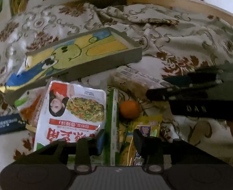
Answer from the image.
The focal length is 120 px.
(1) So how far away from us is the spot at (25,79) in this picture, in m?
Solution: Depth: 0.285 m.
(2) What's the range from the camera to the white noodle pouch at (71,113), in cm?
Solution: Estimated at 15.9 cm.
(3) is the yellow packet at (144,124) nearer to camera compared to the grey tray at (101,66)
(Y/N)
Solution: Y
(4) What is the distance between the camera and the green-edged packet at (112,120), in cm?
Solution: The camera is 16.9 cm from the green-edged packet at (112,120).
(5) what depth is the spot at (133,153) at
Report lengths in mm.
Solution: It's 143 mm away.
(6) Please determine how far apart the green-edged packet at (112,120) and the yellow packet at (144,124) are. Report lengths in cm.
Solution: Approximately 4.8 cm.
